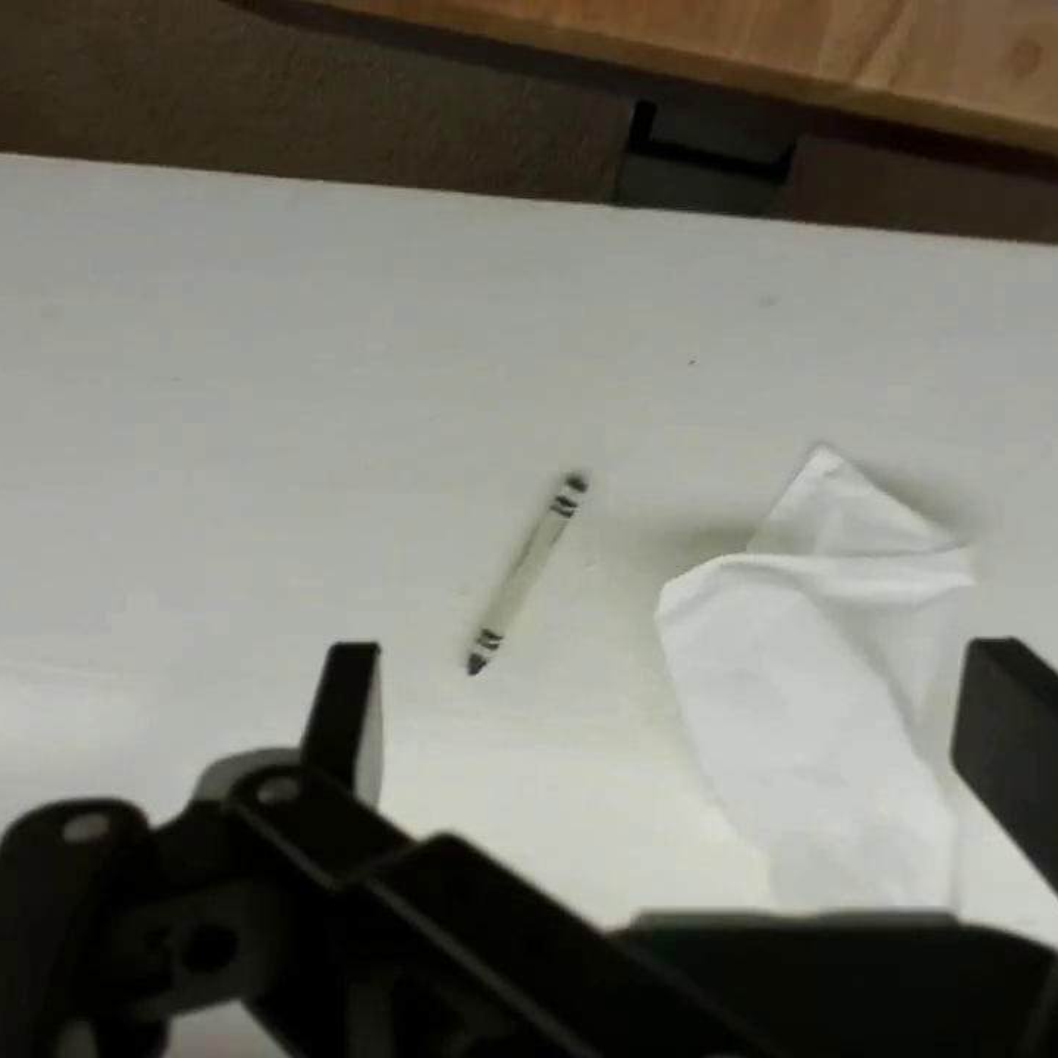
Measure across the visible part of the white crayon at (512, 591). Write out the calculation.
Physical size ≈ 9.3 cm
Edges: (467, 671), (581, 472)
Apparent size = √((581 − 467)² + (671 − 472)²) = 229 px
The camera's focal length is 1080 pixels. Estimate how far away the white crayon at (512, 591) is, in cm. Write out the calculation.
Depth = focal length × physical size ÷ apparent size = 1080 × 9.3 ÷ 229 = 43.9 cm
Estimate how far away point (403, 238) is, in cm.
42.7
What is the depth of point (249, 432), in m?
0.439
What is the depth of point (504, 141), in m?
1.159
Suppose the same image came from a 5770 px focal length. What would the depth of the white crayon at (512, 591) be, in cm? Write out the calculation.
Depth = focal length × physical size ÷ apparent size = 5770 × 9.3 ÷ 229 = 234.3 cm
